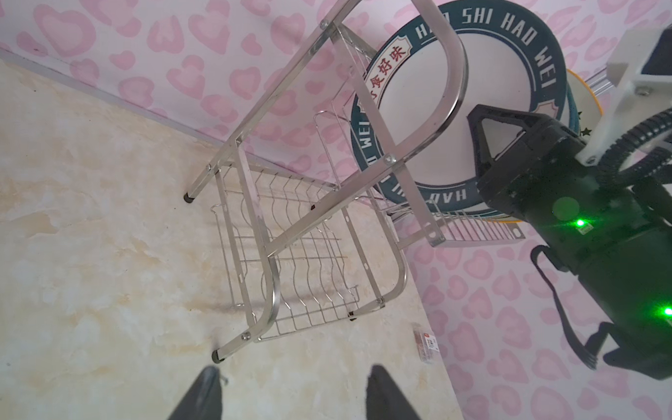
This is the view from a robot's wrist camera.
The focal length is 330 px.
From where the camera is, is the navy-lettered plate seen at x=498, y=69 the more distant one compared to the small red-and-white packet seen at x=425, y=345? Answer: No.
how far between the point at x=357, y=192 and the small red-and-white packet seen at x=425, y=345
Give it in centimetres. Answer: 61.4 centimetres.
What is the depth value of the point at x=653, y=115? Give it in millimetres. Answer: 233 millimetres.
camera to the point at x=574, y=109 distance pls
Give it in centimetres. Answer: 32.7 centimetres.
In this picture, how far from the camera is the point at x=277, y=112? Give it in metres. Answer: 0.642 metres.
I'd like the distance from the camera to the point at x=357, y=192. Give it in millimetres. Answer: 300 millimetres.
